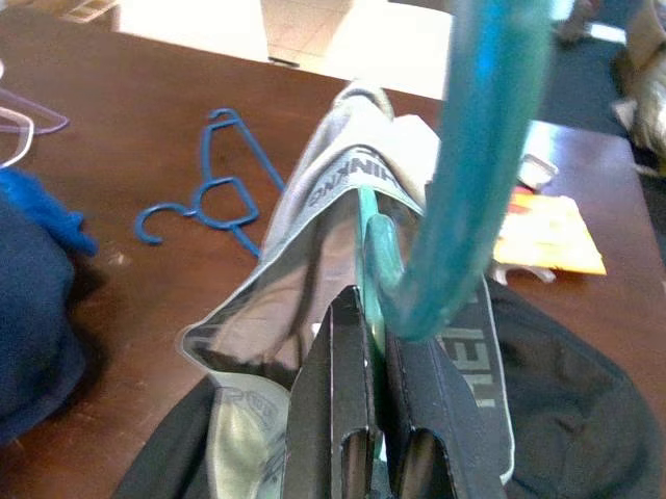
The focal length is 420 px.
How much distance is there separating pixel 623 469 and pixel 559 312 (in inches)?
6.14

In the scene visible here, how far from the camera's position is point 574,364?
1.226 feet

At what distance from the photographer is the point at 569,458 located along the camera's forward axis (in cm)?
31.6

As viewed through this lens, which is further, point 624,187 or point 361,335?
point 624,187

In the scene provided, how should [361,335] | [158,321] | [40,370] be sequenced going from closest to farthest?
[361,335] → [40,370] → [158,321]

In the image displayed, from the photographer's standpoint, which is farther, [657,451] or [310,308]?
[657,451]

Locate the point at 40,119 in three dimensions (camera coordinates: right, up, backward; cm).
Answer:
(-39.8, 16.4, -57.5)

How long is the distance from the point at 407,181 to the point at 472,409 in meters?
0.087

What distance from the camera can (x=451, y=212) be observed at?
0.198 ft

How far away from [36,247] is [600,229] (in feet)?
1.940

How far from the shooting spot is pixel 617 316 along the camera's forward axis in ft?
1.424

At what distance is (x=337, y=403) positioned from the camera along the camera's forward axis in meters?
0.067

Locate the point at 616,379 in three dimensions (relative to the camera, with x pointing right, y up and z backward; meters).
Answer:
(0.252, -0.125, -0.367)

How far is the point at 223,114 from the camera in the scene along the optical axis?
62.2 cm

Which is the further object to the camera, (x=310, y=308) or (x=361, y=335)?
(x=310, y=308)

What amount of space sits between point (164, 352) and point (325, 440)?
1.144ft

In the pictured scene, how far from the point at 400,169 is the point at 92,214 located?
436 millimetres

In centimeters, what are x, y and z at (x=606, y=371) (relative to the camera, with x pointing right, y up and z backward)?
(24.7, -12.0, -37.4)

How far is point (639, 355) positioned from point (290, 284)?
1.357 ft

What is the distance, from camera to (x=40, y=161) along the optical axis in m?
0.518

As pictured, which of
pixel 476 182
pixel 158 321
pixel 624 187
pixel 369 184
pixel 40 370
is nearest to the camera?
pixel 476 182

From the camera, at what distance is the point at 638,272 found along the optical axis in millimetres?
475

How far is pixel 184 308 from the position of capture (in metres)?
0.405
